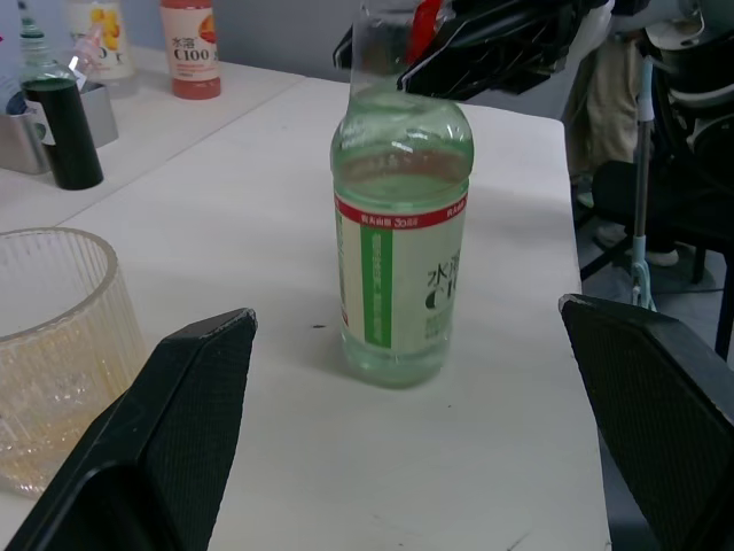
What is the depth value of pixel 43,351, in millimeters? 145 mm or so.
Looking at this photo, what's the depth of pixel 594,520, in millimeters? Pixel 594,520 sits about 197 mm away.
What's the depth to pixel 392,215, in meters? About 0.188 m from the camera.
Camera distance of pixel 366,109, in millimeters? Roughly 176 mm.
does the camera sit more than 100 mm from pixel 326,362 yes
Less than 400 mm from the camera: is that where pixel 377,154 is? yes
